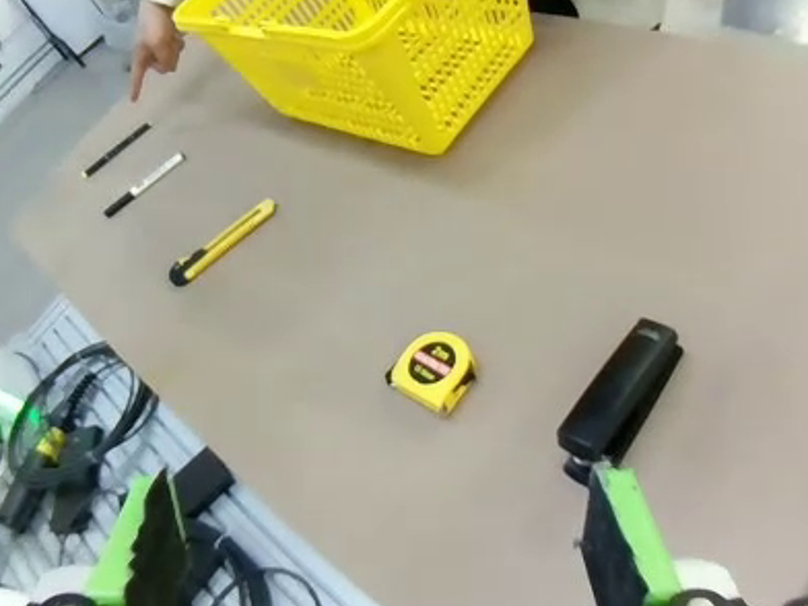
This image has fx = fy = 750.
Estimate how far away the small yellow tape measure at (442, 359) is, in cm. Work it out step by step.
Physical size ~ 6.0 cm
Edge pixels: (414, 399), (459, 337)
Size in pixels = sqrt((459 - 414)**2 + (399 - 337)**2) = 77 px
Depth = focal length * physical size / size in pixels = 750 * 6.0 / 77 = 58.4 cm
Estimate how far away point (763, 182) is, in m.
0.554
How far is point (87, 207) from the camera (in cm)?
103.5
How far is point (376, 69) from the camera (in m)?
0.637
